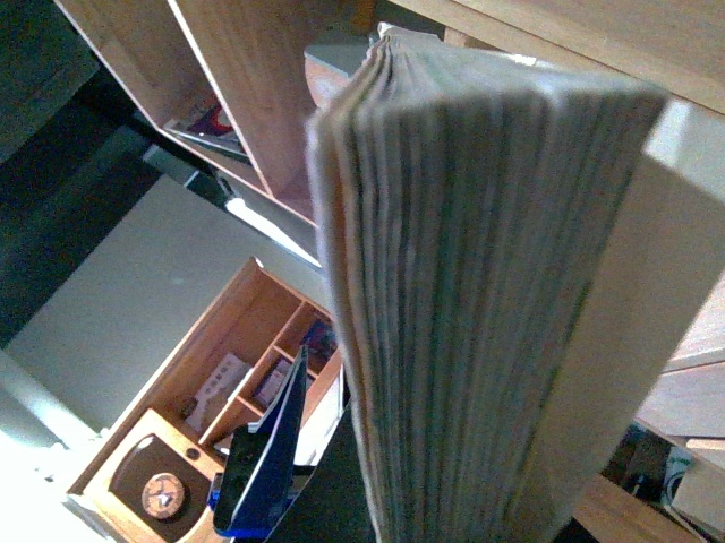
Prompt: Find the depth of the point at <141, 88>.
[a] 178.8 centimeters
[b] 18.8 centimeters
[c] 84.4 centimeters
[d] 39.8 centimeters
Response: c

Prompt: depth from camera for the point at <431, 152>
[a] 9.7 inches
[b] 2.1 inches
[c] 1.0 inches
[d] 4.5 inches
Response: b

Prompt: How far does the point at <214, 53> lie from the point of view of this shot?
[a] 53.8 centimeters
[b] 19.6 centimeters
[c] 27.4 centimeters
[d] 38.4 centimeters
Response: a

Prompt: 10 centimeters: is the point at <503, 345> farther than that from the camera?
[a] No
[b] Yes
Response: a

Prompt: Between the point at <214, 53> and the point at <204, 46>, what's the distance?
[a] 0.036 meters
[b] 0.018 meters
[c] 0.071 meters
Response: b

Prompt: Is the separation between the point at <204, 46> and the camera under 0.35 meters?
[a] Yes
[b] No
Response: b

